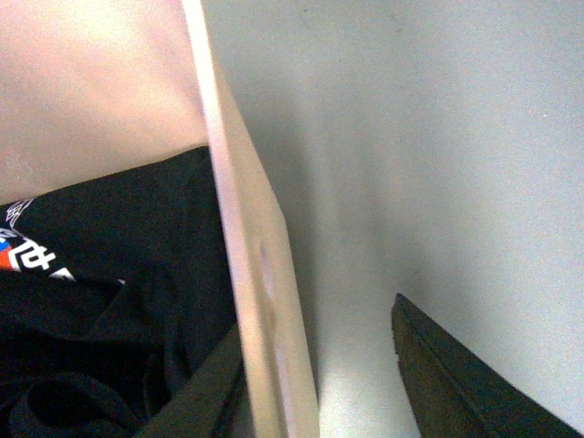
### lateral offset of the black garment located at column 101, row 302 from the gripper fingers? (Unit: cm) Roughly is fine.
left by 14

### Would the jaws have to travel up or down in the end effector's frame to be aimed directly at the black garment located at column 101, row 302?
down

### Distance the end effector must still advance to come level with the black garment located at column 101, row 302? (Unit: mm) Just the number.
111

